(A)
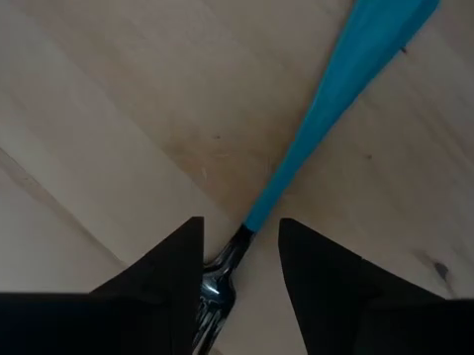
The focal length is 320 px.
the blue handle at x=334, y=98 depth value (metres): 0.115
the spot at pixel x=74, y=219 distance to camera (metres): 0.130
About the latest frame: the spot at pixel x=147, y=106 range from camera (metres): 0.119
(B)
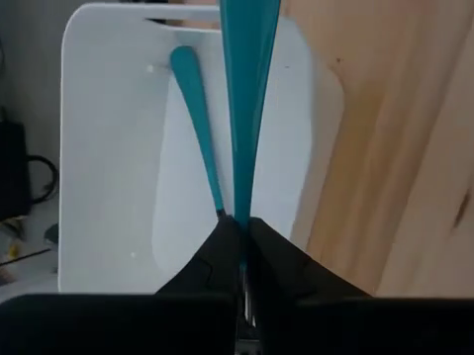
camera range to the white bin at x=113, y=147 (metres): 0.204
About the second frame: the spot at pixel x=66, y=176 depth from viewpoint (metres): 0.182
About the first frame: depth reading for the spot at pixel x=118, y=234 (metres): 0.131
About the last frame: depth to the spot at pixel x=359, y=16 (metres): 0.165
